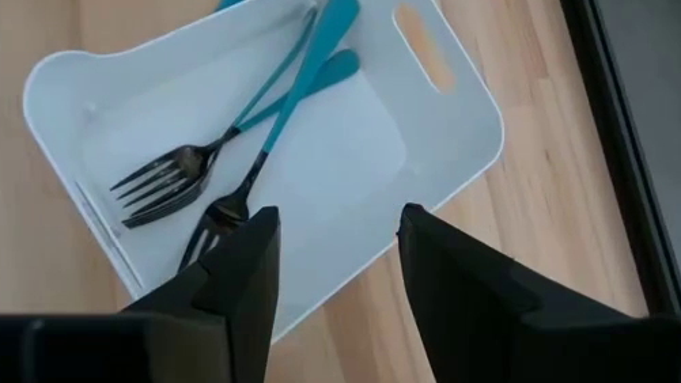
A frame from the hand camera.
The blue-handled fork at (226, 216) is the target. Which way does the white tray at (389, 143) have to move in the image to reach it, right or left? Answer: left
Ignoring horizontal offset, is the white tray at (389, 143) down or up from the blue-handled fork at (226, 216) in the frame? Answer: up
